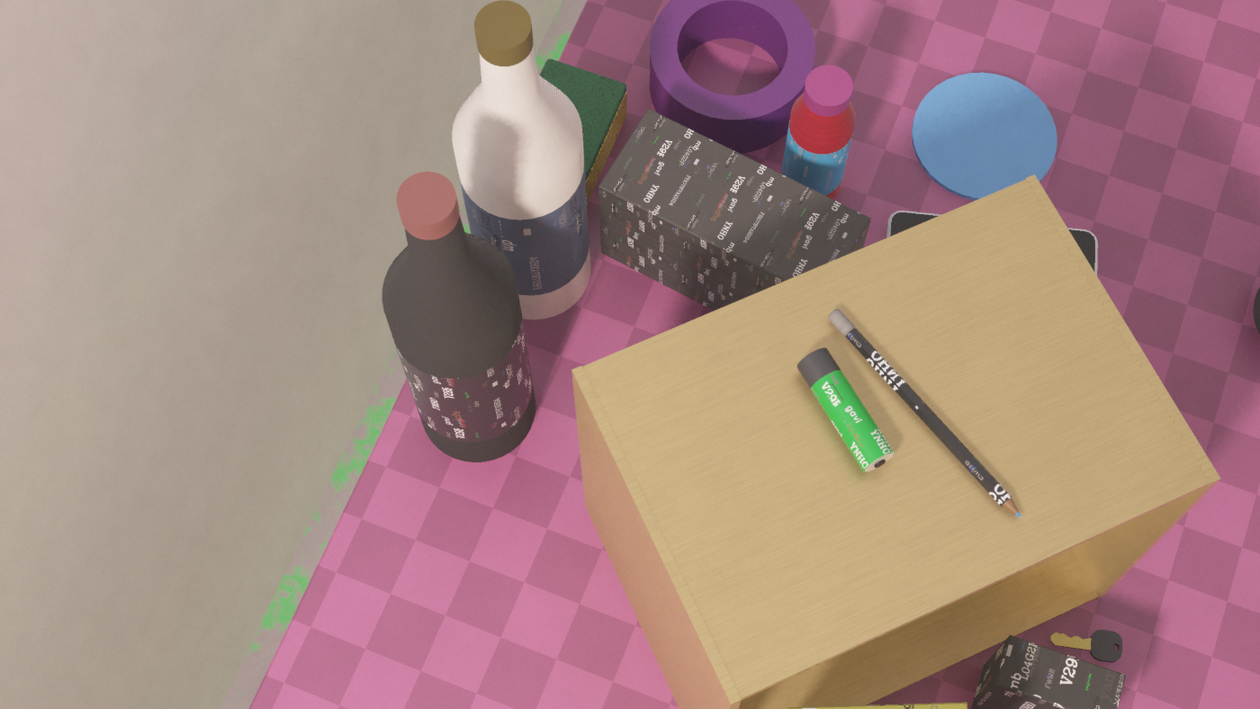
excess range of the spot at (223, 535) relative to the spot at (876, 382): 26.0 inches
depth at the bottle located at (458, 327): 37.4 inches
the pencil located at (923, 411) distance from viewpoint: 34.8 inches
viewer distance to the spot at (660, 250): 44.7 inches
est. distance the bottle located at (458, 327) to the pencil located at (923, 411): 10.0 inches
the spot at (660, 250)–the spot at (1064, 591) distance: 13.2 inches
